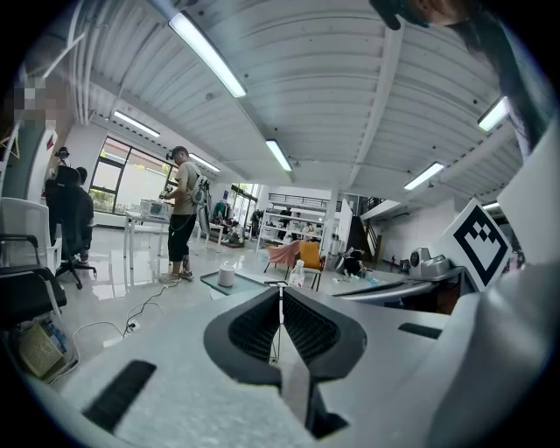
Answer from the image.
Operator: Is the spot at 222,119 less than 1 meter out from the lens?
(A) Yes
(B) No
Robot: (B) No
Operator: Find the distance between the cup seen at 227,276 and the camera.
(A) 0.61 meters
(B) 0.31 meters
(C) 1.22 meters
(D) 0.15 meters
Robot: (A) 0.61 meters
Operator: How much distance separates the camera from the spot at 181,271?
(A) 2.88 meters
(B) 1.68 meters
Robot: (B) 1.68 meters
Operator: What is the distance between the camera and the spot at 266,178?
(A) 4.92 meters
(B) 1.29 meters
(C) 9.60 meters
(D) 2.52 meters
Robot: (A) 4.92 meters
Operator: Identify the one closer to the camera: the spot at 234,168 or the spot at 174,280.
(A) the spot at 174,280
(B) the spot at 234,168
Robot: (A) the spot at 174,280
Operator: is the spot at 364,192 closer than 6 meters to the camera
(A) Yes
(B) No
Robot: (A) Yes
